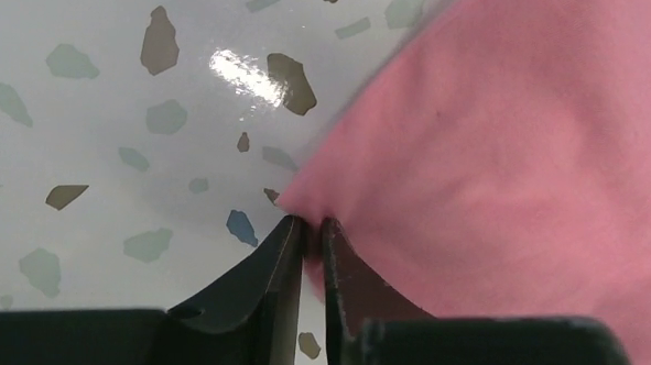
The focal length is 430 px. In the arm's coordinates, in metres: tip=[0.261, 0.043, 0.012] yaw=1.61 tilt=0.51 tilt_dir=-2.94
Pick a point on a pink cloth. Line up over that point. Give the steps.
Pink cloth: at (500, 174)
Spot straight below the gripper: (311, 224)
Gap right in the image ≈ 0.060 m
Gap up in the image ≈ 0.022 m
Image right, in the arm's axes = (cos(yaw), sin(yaw)) = (cos(1.61), sin(1.61)) = (-0.039, 0.999)
Image up, in the arm's axes = (-sin(yaw), cos(yaw)) = (-0.999, -0.039)
Move = gap right × image right + gap up × image up = 0.060 × (-0.039, 0.999) + 0.022 × (-0.999, -0.039) = (-0.024, 0.059) m
New position = tip + move = (0.261, 0.043) + (-0.024, 0.059) = (0.237, 0.102) m
Distance to move = √((-0.024)² + 0.059²) = 0.064 m
Lined up to begin with (within 0.02 m)? 0.064 ≥ 0.02, so no
